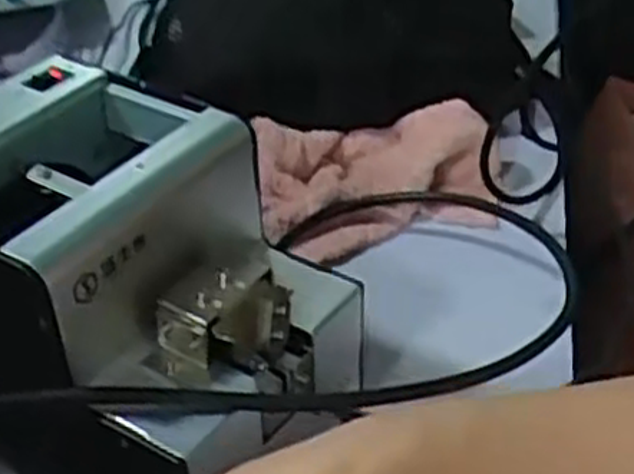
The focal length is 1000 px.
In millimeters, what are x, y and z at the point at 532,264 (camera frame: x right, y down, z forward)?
(125, 16, 579)

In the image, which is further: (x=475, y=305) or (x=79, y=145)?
(x=475, y=305)

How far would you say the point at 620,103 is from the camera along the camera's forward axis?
98.6cm

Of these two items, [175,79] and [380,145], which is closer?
[380,145]

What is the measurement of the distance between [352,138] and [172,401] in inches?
12.34

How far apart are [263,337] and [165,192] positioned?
7.5 cm

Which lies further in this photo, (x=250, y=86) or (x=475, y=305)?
(x=250, y=86)

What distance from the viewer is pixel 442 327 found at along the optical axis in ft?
1.796

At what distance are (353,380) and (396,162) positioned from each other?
213mm

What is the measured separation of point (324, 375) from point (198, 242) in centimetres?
8.9

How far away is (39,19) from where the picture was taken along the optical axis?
2.614ft

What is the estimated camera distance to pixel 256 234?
1.559 feet

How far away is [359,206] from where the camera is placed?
0.609 metres

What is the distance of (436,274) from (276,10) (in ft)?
0.743

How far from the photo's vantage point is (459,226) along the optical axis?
61.4cm

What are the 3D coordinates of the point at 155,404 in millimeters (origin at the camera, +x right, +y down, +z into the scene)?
(-63, 66, 391)

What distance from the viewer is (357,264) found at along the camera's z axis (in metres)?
0.585

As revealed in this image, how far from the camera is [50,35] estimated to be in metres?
0.803

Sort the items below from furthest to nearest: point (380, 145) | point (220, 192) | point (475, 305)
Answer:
1. point (380, 145)
2. point (475, 305)
3. point (220, 192)

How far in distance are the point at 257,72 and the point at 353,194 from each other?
0.459 feet

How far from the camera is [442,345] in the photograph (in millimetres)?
536

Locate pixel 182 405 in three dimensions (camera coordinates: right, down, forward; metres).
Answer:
(-0.052, 0.066, 0.391)

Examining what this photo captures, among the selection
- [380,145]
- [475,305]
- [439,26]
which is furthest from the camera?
[439,26]
